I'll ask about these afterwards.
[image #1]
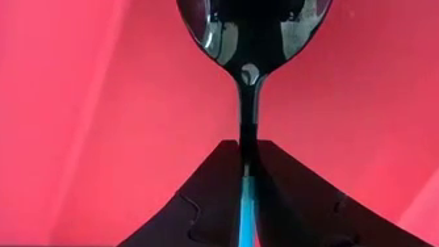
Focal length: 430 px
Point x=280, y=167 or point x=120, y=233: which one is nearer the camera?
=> point x=280, y=167
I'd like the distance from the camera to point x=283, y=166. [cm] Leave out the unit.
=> 8.9
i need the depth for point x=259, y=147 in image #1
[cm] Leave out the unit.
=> 10.1
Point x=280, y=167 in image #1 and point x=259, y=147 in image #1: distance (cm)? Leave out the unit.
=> 1.4
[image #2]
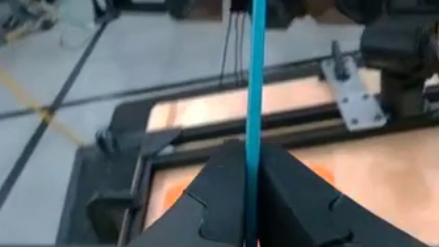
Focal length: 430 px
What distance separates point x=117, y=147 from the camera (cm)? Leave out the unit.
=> 114.5
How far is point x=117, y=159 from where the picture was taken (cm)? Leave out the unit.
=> 110.8
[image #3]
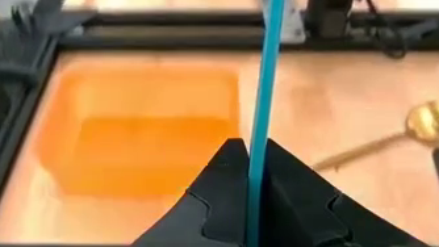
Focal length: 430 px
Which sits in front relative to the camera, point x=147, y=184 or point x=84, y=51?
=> point x=147, y=184
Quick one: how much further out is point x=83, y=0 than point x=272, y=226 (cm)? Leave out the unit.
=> 55.3
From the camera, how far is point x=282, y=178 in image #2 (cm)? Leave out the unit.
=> 8.3
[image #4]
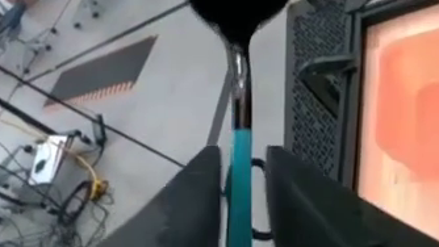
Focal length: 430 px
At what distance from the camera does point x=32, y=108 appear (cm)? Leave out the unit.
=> 381.4
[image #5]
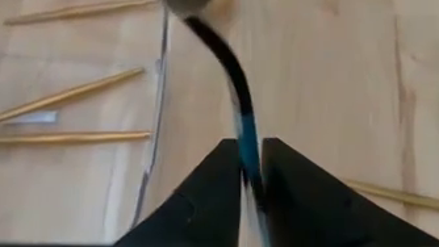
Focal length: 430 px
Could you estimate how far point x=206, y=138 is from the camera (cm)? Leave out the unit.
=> 32.9
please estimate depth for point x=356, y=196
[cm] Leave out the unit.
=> 7.6
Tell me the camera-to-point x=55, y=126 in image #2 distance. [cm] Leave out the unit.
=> 239.3
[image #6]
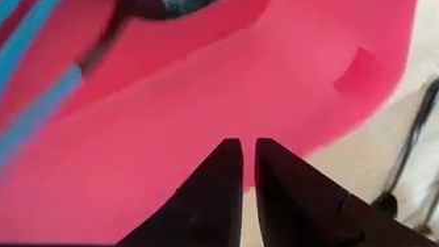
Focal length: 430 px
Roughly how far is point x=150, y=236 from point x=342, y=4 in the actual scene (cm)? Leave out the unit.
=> 12.2
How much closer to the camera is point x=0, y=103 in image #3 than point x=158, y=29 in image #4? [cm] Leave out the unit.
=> 256.5
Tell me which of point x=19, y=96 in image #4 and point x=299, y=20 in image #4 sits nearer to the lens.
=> point x=299, y=20 in image #4
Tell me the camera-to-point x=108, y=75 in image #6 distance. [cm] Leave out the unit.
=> 17.1
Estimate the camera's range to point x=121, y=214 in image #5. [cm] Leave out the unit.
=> 31.2
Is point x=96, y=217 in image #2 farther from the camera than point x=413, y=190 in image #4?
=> Yes
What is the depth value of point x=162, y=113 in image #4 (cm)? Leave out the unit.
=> 240.7
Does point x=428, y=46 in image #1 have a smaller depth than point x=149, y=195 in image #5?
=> Yes
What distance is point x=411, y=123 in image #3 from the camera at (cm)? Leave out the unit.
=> 47.5
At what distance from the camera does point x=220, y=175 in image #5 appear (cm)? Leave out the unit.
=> 8.3
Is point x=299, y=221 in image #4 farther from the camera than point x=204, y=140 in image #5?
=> No
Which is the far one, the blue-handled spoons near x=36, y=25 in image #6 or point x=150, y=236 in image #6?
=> blue-handled spoons near x=36, y=25 in image #6
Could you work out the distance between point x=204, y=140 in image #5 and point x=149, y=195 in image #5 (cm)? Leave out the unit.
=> 5.8
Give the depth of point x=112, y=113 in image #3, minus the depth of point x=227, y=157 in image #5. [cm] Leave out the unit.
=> 39.3
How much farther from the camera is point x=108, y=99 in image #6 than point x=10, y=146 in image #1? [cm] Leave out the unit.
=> 3.1
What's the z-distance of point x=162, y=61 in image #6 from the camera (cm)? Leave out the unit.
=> 17.9
